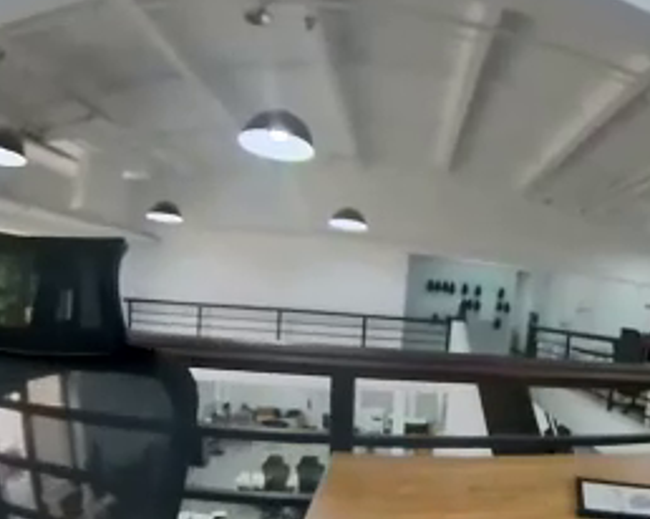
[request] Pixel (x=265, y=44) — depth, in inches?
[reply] 165.4 in.
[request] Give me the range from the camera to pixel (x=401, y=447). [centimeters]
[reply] 90.1 cm.
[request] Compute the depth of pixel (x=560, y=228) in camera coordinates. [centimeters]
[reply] 557.7 cm.
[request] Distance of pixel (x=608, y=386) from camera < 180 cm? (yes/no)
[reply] Yes.
